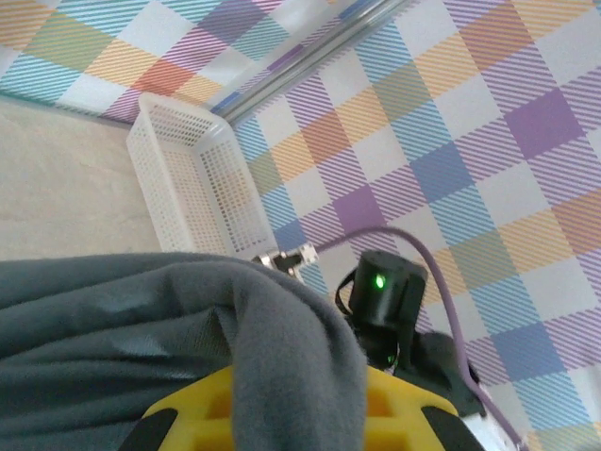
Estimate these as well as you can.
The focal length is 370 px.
Euclidean distance the t-shirt at (140, 339) to the spot at pixel (439, 176) (centimeters): 67.2
the spot at pixel (565, 249) z-depth (centimeters): 61.5
the spot at pixel (70, 177) distance from lens (centimeters): 56.9
depth to the spot at pixel (575, 128) (centimeters): 60.1
